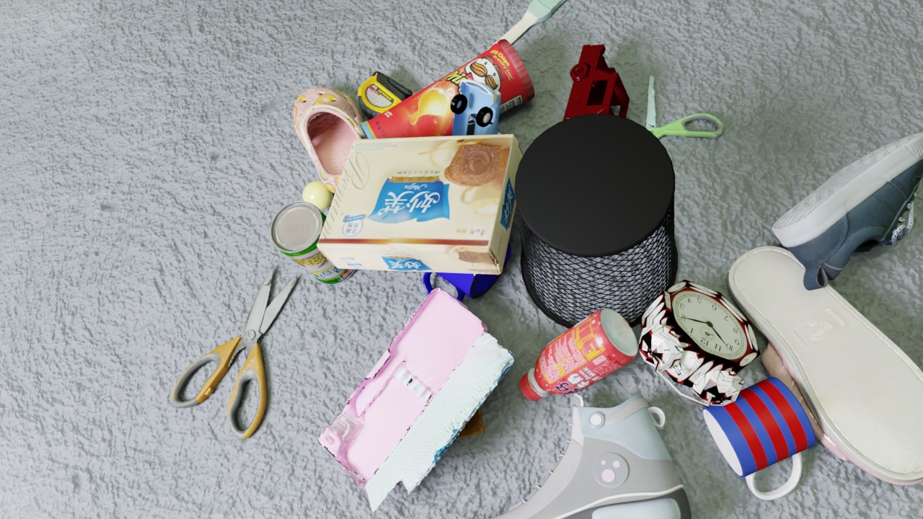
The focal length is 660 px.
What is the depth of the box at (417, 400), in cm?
73.5
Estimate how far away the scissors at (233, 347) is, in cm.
85.0
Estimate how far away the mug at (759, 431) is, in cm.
66.3
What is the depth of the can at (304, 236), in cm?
81.4
